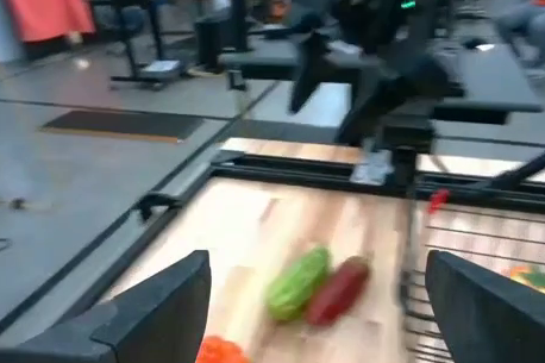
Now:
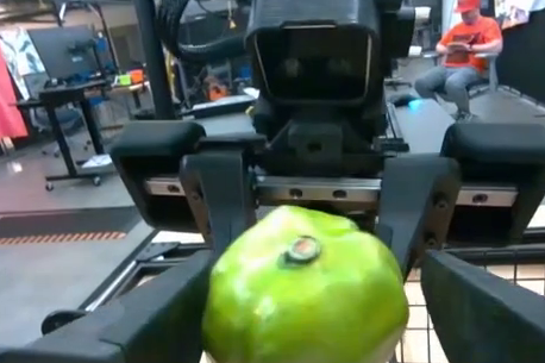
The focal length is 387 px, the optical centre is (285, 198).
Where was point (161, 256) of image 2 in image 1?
[231, 162]
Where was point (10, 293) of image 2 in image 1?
[81, 179]
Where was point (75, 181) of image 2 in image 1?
[137, 84]
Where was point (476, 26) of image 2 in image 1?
out of view
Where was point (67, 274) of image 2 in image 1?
[129, 170]
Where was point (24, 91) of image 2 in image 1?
out of view
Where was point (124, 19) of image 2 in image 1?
out of view
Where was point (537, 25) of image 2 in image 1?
out of view
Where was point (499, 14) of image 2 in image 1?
out of view
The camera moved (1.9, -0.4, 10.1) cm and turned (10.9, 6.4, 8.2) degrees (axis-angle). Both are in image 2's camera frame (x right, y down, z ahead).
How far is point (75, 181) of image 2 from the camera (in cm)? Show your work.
In image 1: (137, 84)
Lens distortion: small
Without the rotation = (137, 84) rotated by (-10.9, -6.4, -8.2) degrees = (81, 182)
Parallax in x = 81 − 75 = 6 px, too small to triangulate
Depth by eye ≈ 414.3 cm
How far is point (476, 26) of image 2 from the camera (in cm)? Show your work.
In image 1: out of view, so can't triangulate
Depth by eye ≈ 336.0 cm
